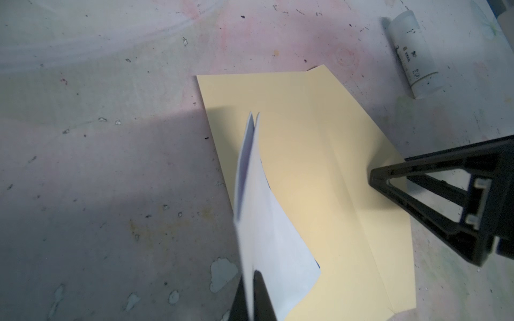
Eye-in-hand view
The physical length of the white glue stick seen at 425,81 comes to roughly 100 millimeters.
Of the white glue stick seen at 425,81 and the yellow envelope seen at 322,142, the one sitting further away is the white glue stick.
